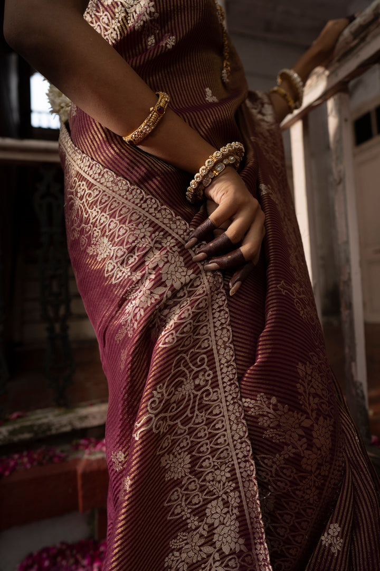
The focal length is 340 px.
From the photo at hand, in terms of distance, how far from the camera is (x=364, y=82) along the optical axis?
4410 mm

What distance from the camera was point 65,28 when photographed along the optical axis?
51 cm

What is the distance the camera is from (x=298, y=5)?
4.20 m

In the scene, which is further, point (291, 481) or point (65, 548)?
point (65, 548)

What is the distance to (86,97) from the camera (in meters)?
0.54

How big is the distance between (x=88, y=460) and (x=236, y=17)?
5.20 metres

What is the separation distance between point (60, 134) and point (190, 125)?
0.32 metres

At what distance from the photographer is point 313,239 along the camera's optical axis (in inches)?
45.1

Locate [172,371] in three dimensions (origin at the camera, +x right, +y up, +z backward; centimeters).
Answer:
(-3, -13, -49)

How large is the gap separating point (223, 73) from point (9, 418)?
1225mm

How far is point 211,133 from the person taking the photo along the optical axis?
2.01ft

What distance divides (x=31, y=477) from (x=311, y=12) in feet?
18.4

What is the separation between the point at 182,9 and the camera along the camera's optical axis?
0.61m

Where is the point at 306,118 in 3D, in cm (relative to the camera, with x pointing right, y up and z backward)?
(40, 57, -117)

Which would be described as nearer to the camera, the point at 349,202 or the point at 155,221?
the point at 155,221

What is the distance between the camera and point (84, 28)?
1.72 ft

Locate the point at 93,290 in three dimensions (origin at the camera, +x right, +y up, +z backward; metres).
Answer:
(-0.17, -0.01, -0.60)

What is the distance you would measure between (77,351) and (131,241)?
2976mm

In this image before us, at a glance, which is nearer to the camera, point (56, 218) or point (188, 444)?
point (188, 444)

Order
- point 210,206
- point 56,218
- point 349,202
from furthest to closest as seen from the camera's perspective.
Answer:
point 56,218, point 349,202, point 210,206

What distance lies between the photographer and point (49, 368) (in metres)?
1.32

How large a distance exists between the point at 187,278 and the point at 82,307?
356 centimetres

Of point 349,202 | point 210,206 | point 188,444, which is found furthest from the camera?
point 349,202
